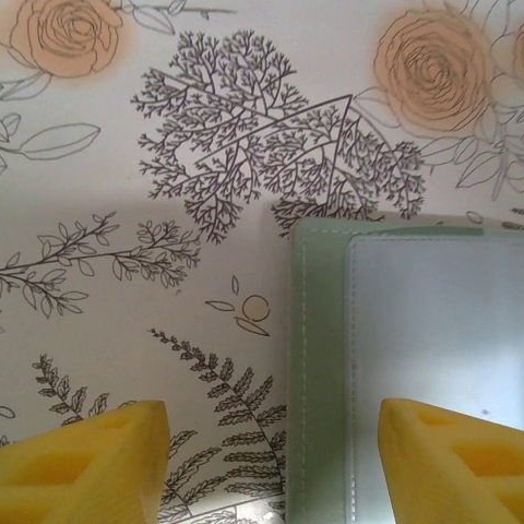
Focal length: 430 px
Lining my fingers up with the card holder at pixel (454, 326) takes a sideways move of 5.3 cm to the right.
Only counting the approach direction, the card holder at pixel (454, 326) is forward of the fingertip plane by 3.6 cm.
